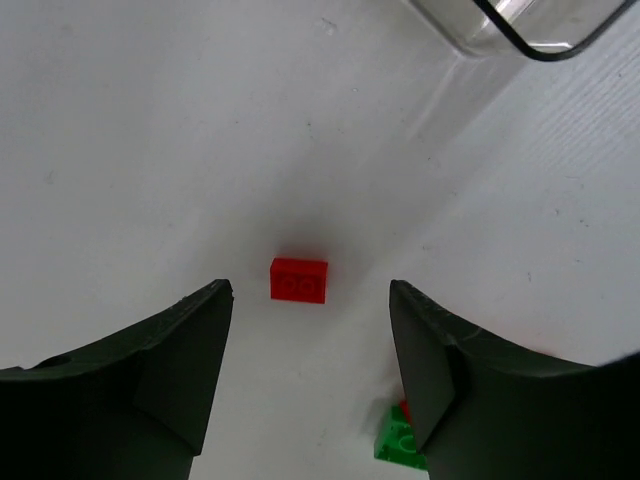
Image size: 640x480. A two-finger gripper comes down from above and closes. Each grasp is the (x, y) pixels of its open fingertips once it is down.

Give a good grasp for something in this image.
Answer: [[300, 238], [300, 312]]

